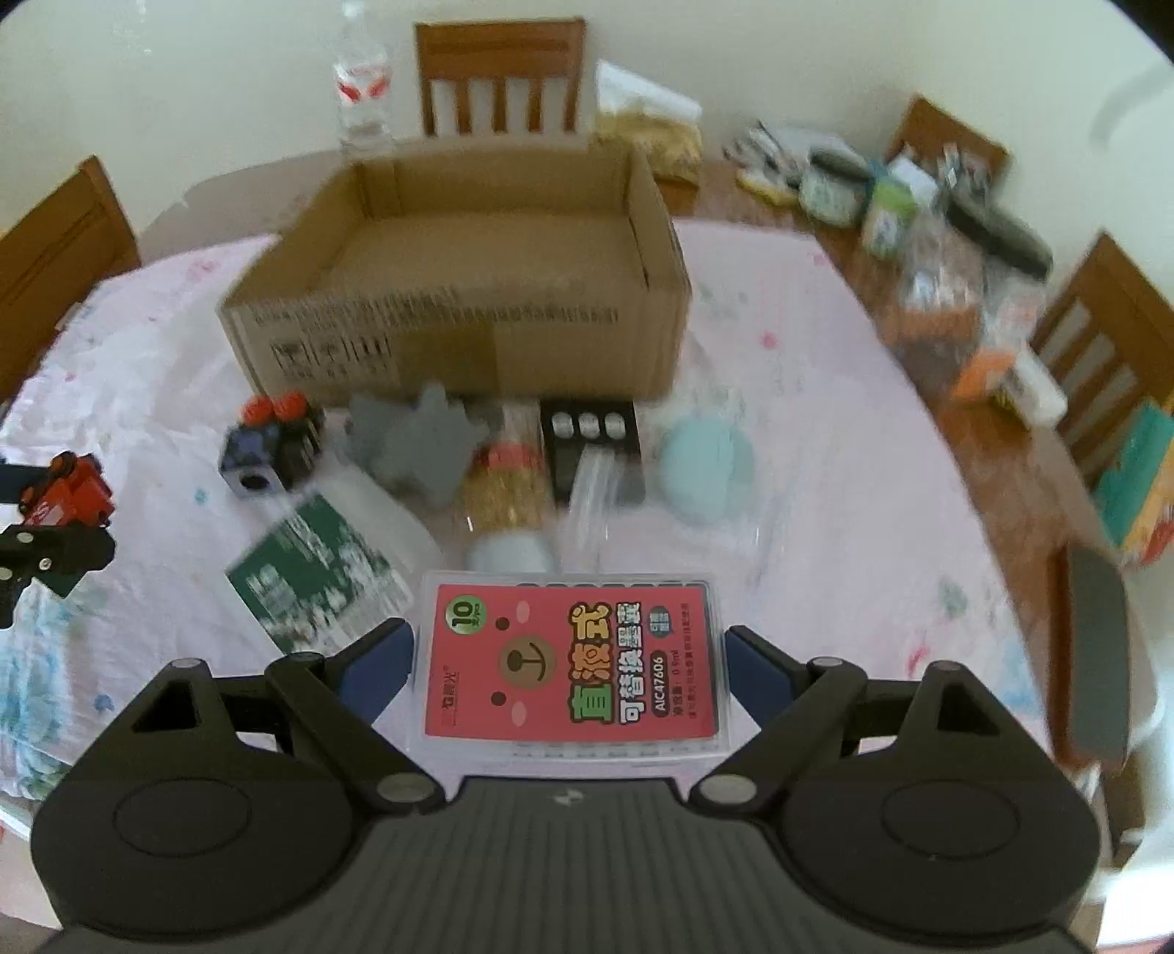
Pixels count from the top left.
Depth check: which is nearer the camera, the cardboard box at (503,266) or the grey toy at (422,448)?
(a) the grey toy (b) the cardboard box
a
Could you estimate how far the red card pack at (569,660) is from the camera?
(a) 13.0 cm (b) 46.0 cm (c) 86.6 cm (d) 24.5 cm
a
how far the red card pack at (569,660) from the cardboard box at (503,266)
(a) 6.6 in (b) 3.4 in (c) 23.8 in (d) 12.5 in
d
